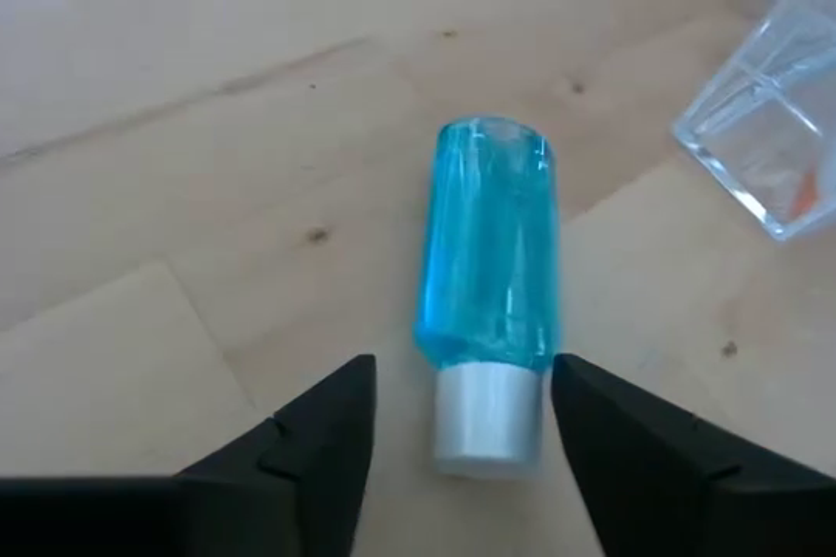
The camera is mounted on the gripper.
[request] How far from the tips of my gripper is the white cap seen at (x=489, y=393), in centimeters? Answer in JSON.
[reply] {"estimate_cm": 1.1}
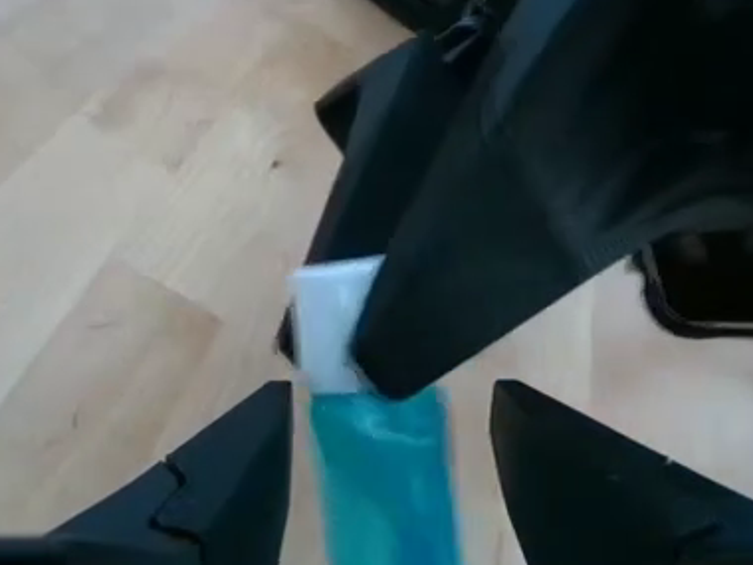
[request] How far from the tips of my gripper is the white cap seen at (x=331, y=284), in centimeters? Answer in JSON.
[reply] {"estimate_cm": 2.6}
